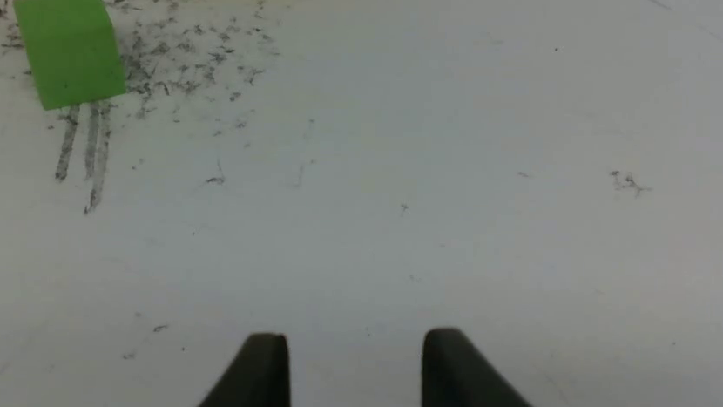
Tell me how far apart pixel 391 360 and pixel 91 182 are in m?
0.133

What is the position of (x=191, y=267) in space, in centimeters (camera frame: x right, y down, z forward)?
(-5.8, 2.2, 26.6)

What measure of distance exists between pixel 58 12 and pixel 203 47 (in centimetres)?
6.8

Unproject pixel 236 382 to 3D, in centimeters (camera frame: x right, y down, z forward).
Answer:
(-1.6, 2.2, 9.8)

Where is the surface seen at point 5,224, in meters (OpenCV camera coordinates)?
(-0.126, 0.007, 0.276)

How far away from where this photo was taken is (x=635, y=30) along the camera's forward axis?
38.5 centimetres

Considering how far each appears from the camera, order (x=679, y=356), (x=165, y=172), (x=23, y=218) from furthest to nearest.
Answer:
1. (x=165, y=172)
2. (x=23, y=218)
3. (x=679, y=356)

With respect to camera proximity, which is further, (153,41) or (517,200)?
(153,41)

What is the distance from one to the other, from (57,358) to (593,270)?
177 millimetres

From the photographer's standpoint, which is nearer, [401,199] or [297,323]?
[297,323]

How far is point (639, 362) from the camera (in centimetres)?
25.0

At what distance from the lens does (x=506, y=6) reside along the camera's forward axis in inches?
15.53

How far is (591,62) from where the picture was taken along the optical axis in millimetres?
363

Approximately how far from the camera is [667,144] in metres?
0.325

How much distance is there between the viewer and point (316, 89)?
34.0 centimetres

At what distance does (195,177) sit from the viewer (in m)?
0.298

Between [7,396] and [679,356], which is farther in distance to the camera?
[679,356]

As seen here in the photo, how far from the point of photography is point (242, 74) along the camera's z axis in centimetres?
34.5

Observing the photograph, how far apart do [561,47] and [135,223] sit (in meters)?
0.211

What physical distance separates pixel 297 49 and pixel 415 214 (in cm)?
11.5

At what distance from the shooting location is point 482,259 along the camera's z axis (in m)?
0.276

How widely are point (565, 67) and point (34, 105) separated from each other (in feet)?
0.760

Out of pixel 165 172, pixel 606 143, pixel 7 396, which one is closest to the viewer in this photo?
pixel 7 396
